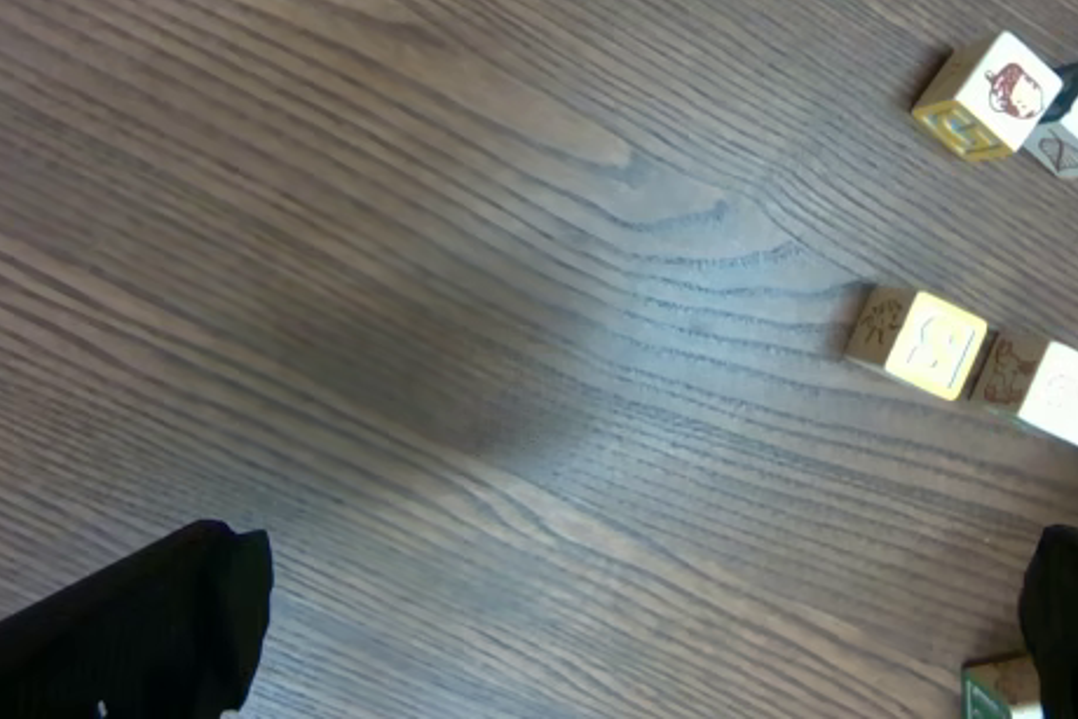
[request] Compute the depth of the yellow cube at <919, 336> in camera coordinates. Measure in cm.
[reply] approx. 26.0 cm
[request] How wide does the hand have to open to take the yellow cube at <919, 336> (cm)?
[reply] approx. 4.1 cm
